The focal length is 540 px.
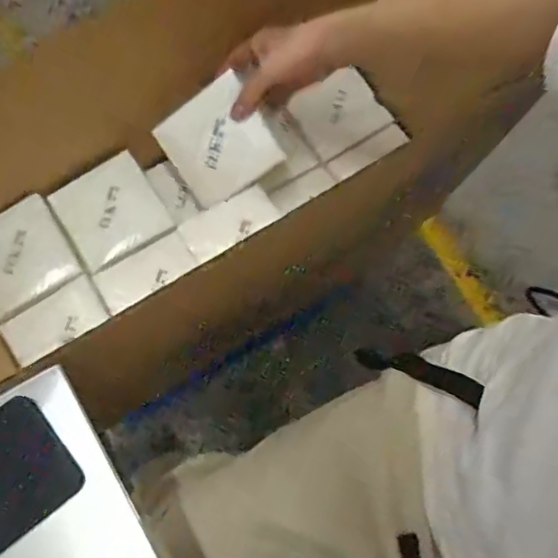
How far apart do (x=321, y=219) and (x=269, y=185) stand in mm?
346

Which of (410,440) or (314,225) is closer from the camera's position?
(314,225)

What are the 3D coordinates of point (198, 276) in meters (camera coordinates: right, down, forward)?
(-0.067, -0.002, 0.422)

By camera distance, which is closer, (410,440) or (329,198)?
(329,198)

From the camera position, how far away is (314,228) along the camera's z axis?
44.0cm

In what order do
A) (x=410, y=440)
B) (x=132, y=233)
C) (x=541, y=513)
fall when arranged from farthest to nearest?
(x=132, y=233)
(x=410, y=440)
(x=541, y=513)

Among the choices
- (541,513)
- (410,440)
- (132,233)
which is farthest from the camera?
(132,233)

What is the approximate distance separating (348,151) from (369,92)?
9.1 centimetres

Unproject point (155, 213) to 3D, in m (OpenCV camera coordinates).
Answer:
(-0.158, -0.082, 0.664)

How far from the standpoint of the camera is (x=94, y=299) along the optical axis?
60.5 centimetres

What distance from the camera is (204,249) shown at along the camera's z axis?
0.649 m

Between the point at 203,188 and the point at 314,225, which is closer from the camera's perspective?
the point at 314,225

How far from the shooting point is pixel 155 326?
406mm

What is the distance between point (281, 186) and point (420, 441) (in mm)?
395

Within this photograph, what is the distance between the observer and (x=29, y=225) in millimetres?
611

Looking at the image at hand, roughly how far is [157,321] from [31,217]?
31.0cm

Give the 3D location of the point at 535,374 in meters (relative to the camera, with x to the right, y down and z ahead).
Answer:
(0.177, 0.070, 0.418)

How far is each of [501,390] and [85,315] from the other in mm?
420

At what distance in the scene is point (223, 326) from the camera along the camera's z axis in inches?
16.62

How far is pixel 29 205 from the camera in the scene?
0.620 m

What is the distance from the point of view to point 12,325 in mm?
576

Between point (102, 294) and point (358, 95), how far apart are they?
1.522 feet

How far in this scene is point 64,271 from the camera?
606mm
